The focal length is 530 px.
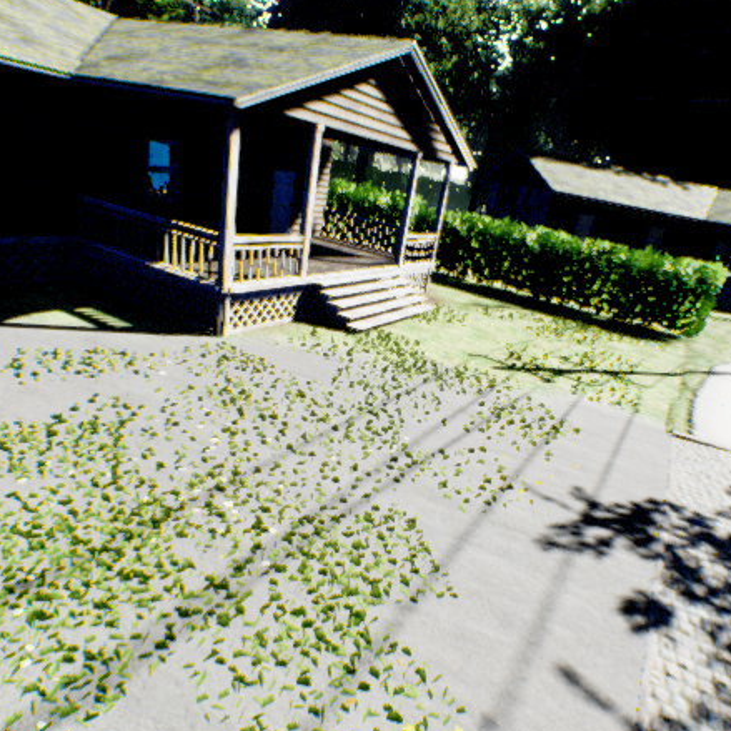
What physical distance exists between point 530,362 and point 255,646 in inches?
420

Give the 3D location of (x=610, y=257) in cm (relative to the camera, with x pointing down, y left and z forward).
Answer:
(-400, -919, 1961)

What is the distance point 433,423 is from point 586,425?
3259 millimetres

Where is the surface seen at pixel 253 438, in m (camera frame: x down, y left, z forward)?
(1.06, 1.57, 7.66)

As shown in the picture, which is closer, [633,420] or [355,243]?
[633,420]

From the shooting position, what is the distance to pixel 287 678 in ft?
13.6

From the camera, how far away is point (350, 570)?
17.5 ft

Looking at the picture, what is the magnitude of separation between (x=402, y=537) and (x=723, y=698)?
3325 millimetres

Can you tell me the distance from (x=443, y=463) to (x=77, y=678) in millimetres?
5134

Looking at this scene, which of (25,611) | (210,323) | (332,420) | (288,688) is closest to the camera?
(288,688)

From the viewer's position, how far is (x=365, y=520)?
620 cm

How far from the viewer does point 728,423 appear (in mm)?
11044

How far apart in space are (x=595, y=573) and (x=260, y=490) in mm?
4053

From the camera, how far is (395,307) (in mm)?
15090

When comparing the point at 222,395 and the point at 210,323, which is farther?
the point at 210,323

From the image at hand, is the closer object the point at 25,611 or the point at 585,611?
the point at 25,611

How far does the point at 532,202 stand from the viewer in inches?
1310

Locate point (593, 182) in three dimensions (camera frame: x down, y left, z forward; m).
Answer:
(-11.08, -13.98, 32.29)

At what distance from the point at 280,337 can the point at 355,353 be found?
174 centimetres

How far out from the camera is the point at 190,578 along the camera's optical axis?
197 inches

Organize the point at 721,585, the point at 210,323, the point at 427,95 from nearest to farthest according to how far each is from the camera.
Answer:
the point at 721,585 → the point at 210,323 → the point at 427,95

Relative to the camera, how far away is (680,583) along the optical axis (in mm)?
5874

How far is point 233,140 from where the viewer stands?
10219 millimetres
